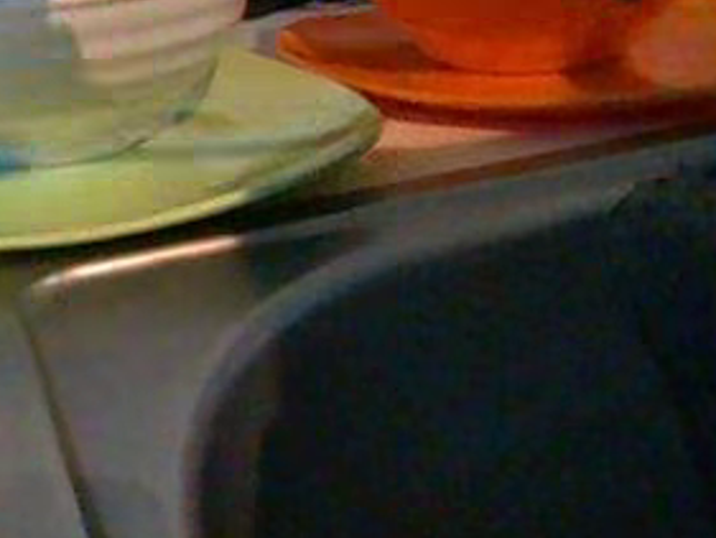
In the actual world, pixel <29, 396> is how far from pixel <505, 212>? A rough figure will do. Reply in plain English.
I get 0.15 m.
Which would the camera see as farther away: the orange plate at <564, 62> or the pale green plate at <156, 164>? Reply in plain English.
Probably the orange plate.
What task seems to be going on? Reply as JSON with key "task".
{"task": "unclear, possibly handling dishes"}
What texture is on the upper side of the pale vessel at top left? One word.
Ridged
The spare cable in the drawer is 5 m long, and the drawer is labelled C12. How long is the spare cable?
5 m
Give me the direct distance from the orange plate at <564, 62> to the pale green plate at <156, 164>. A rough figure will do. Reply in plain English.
About 0.18 m, straight-line.
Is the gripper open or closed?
Can't tell, no gripper clearly visible
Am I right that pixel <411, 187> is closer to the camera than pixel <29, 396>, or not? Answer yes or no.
No.
